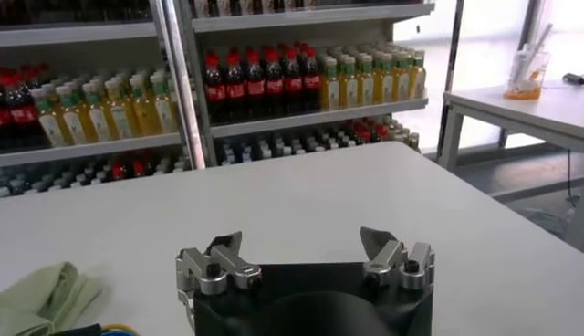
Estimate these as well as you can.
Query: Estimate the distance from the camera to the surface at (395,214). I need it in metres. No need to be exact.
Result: approximately 0.4 meters
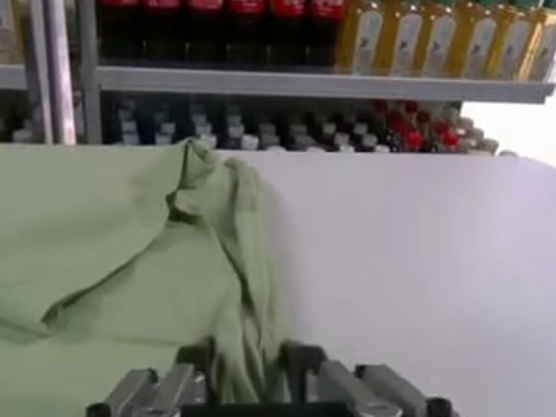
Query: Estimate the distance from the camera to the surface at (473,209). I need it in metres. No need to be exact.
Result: approximately 0.4 meters
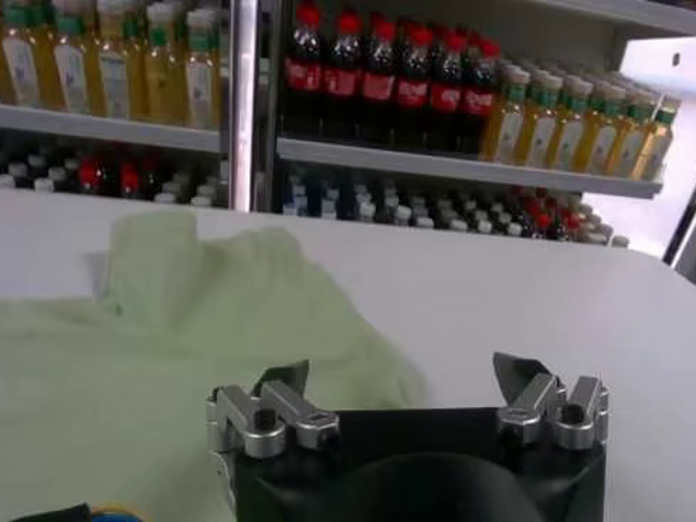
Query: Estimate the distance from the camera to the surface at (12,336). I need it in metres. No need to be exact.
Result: approximately 0.3 meters
